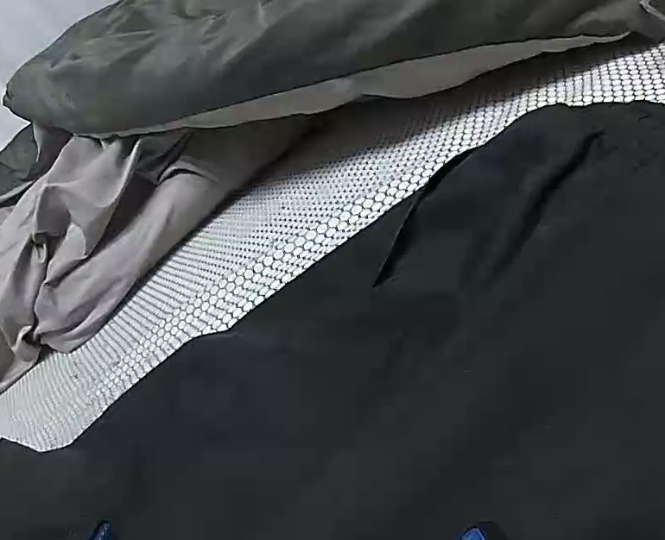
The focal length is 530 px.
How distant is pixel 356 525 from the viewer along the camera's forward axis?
0.185 m

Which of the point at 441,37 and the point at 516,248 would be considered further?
the point at 441,37

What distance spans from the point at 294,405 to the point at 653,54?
398 mm

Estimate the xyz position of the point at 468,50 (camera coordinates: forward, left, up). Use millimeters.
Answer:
(407, -113, 187)

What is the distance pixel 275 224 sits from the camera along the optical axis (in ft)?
1.711

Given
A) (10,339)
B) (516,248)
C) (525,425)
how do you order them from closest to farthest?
(525,425) → (516,248) → (10,339)

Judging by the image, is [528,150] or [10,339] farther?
[10,339]

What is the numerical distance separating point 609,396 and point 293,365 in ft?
0.552

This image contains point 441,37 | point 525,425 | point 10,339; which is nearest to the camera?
point 525,425

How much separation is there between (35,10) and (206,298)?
1.706m

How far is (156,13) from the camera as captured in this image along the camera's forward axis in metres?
0.667

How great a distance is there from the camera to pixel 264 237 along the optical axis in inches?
20.26

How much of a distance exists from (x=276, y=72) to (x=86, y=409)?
1.278 feet

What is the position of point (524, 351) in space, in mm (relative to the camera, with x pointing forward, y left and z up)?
(182, -70, -27)

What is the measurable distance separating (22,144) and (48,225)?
1.583 feet

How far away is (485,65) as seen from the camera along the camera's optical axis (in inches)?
16.78

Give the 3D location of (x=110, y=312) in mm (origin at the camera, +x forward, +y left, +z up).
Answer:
(639, 284, -47)

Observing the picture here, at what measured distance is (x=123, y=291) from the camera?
63.5cm

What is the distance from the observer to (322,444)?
22.6 cm

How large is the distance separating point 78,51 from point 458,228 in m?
0.635

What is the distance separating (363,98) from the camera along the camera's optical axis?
483mm

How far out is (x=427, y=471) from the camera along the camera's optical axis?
0.183 metres

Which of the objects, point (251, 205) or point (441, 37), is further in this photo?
point (251, 205)
